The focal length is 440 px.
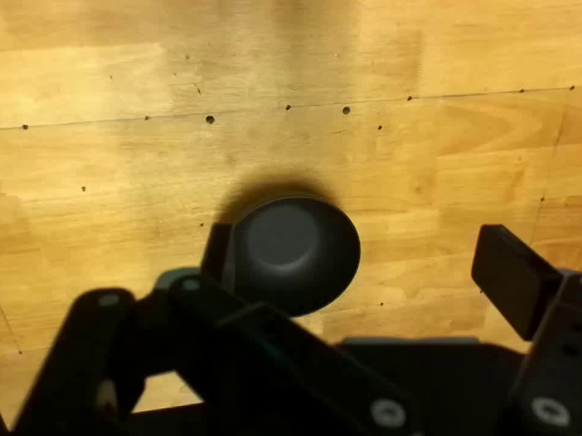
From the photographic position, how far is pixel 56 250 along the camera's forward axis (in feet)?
1.758

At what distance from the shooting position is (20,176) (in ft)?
1.624

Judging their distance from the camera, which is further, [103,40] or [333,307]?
[333,307]

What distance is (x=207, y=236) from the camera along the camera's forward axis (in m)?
0.561

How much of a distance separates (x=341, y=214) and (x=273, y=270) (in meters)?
0.128

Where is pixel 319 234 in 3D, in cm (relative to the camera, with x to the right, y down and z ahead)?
(3.7, 2.2, 58.2)

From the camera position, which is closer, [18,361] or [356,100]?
[356,100]

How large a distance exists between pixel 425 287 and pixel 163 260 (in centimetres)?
37.0

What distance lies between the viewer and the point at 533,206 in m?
0.620

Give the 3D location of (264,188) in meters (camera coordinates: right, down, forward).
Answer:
(-0.034, -0.037, 0.547)

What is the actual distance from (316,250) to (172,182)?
0.674 ft

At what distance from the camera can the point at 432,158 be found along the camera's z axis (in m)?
0.568

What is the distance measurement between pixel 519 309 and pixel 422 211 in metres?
0.475

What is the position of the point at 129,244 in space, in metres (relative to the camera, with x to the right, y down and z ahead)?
(-0.202, 0.033, 0.548)

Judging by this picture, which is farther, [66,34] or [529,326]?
[66,34]

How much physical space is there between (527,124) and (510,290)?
19.99 inches

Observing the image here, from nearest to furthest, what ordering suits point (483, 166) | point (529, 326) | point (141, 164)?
point (529, 326)
point (141, 164)
point (483, 166)

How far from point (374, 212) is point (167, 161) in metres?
0.269

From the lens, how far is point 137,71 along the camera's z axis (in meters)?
0.472

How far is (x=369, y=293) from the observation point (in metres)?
0.635

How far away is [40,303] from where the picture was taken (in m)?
0.561

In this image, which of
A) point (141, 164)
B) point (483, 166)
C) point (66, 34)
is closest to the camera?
point (66, 34)

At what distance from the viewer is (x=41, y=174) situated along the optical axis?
0.497 meters
